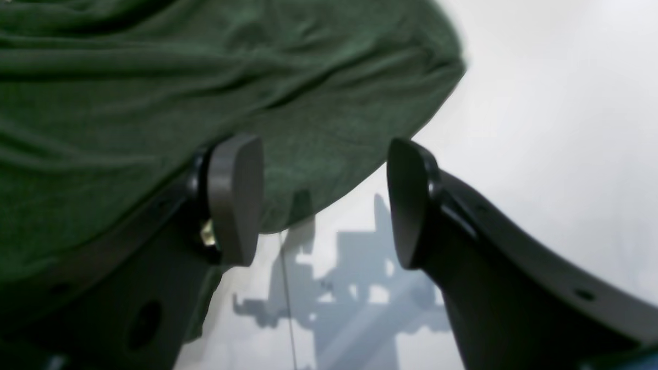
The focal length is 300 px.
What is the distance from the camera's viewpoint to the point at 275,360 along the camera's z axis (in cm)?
24.4

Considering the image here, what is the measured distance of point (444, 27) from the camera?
0.762ft

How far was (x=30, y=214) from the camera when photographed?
0.24 metres

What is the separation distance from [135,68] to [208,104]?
0.206ft

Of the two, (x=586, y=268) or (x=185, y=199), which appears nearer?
(x=185, y=199)

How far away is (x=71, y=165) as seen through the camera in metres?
0.24

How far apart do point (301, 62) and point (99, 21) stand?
0.17 metres

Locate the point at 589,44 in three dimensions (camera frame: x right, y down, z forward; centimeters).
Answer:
(20.0, -10.8, 23.4)

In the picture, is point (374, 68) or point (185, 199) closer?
point (185, 199)

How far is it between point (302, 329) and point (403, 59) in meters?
0.23

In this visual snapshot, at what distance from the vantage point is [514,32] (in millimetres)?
235

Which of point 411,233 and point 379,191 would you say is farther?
point 379,191

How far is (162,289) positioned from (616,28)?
34.0 centimetres

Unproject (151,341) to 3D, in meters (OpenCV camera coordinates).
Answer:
(-0.040, 0.035, 0.066)

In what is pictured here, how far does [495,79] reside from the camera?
0.24 meters

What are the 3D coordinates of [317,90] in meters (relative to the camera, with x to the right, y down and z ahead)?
(-0.009, -0.073, 0.232)

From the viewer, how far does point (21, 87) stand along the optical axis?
9.35 inches

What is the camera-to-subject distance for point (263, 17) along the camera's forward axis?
23.2 cm

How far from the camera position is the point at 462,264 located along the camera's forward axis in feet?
0.24

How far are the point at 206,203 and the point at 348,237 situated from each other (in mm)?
167

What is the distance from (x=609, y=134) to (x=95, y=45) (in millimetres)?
405
